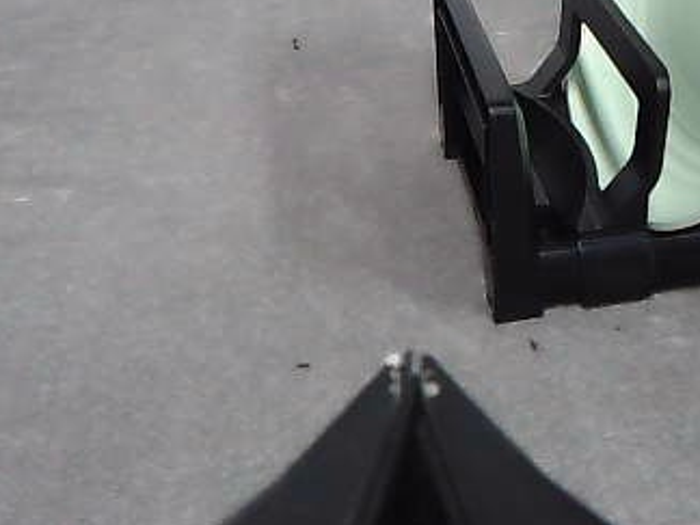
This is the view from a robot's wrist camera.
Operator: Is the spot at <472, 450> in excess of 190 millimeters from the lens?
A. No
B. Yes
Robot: A.
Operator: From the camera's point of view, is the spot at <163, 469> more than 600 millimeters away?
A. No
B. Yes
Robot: A.
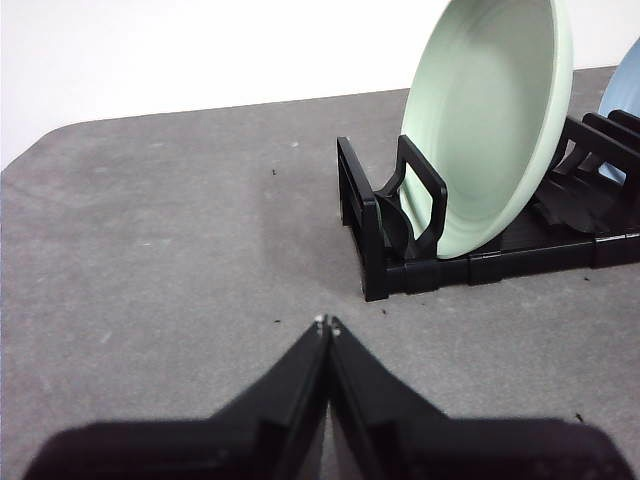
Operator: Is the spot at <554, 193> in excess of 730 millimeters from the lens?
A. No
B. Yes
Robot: A.
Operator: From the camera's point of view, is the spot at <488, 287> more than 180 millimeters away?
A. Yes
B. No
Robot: A.
